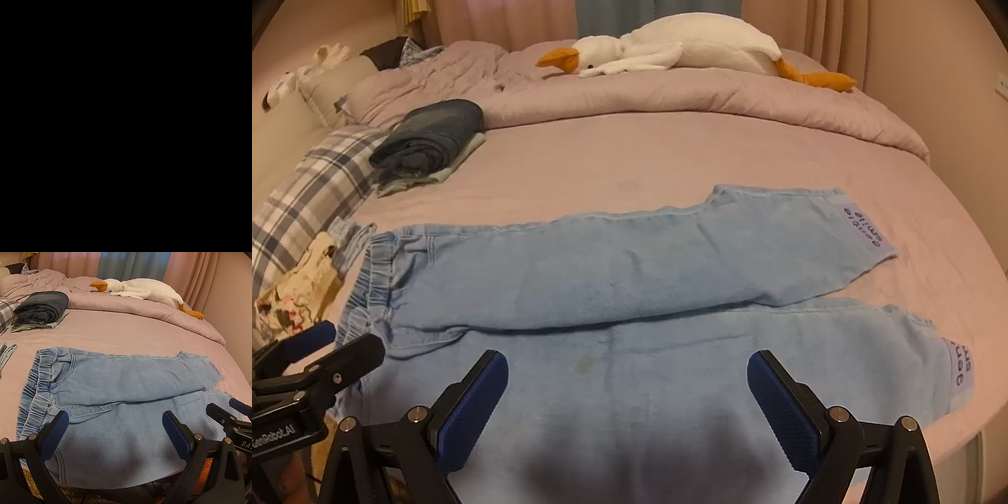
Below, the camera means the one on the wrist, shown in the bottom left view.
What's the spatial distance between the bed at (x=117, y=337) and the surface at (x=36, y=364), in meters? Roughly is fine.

0.28

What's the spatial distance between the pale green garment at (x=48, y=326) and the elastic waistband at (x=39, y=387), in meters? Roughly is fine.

0.30

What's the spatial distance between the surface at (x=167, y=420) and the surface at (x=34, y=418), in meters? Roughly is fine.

0.19

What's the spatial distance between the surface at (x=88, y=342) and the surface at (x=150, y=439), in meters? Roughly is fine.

0.31

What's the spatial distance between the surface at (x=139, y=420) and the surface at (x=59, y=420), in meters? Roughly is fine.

0.16

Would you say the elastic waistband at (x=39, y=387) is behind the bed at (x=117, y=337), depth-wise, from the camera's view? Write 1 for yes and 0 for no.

0

